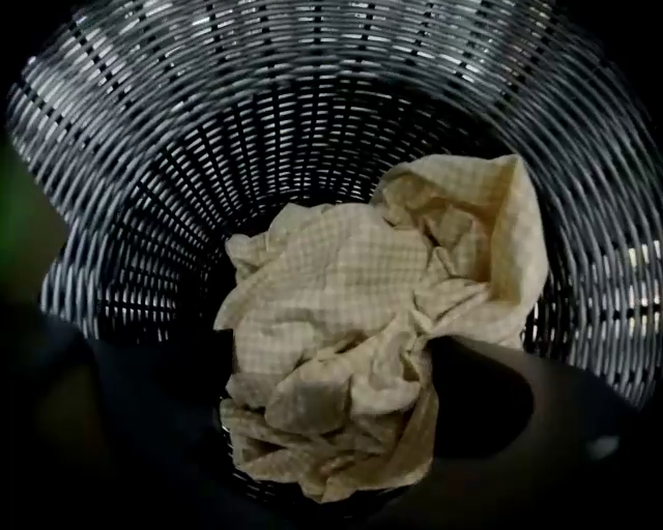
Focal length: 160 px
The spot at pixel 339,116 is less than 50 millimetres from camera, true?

No

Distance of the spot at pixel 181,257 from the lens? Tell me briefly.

It's roughly 126 millimetres from the lens.

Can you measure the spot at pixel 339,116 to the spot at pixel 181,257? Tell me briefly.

Straight line: 205 millimetres.

